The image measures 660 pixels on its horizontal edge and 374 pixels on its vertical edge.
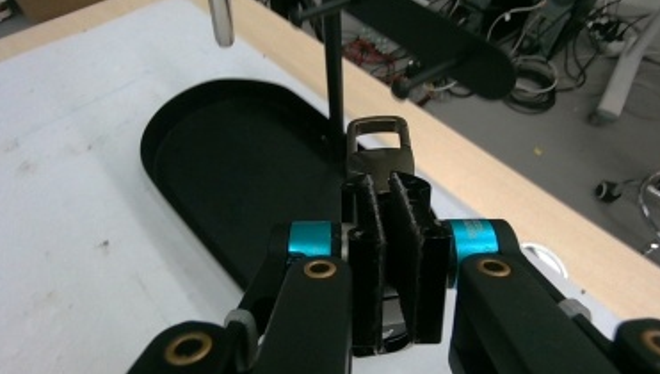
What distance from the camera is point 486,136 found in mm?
1243

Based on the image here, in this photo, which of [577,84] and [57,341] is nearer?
[57,341]

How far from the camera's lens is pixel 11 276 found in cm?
30.0

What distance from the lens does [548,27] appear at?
1363mm

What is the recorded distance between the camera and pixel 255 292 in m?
0.07

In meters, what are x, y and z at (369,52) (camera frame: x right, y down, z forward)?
(0.149, -0.508, 1.463)

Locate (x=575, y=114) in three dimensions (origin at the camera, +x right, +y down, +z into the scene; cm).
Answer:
(84.1, -24.7, 129.5)

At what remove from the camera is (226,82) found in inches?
15.38

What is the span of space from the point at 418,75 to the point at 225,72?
343 mm

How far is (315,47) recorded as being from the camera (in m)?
0.50

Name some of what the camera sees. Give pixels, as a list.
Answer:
- small metal padlock (378,146)

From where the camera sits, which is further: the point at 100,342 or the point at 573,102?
the point at 573,102

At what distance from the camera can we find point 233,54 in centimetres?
46.1

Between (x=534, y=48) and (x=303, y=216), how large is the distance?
1.48m

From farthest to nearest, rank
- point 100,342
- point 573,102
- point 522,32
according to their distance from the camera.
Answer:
1. point 522,32
2. point 573,102
3. point 100,342

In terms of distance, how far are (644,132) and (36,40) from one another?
1597mm

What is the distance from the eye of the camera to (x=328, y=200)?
0.34 m

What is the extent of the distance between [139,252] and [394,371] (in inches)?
8.47
